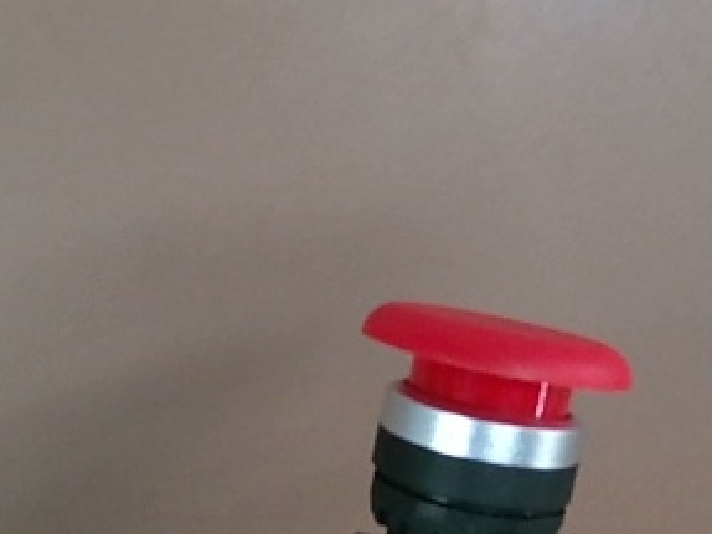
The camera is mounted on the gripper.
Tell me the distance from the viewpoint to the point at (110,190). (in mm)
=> Approximately 402 mm.
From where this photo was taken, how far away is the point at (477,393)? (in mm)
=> Approximately 124 mm.
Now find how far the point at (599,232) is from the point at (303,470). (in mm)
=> Approximately 163 mm.
